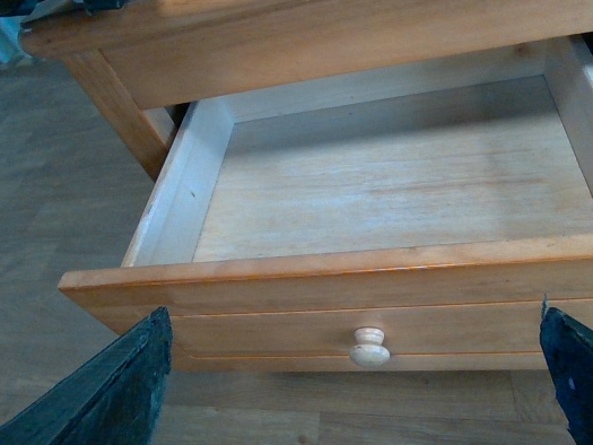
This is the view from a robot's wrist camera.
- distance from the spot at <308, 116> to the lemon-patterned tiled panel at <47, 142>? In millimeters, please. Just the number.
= not in this picture
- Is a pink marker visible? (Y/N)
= N
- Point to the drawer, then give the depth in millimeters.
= <343, 263>, 238 mm
